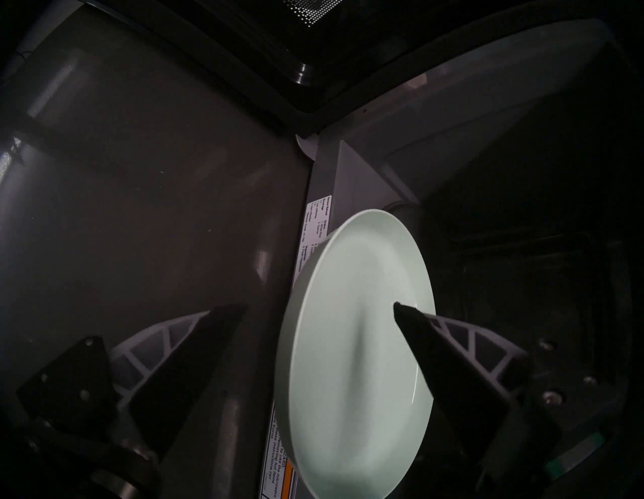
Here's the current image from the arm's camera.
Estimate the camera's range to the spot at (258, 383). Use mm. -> It's about 164 millimetres away.
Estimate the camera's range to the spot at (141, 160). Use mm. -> I'd estimate 134 millimetres.
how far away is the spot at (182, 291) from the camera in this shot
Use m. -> I'd say 0.141 metres.
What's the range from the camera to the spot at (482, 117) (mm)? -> Roughly 171 millimetres.
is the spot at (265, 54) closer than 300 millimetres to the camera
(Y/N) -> Y.
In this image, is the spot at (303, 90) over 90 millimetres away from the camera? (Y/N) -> Y.
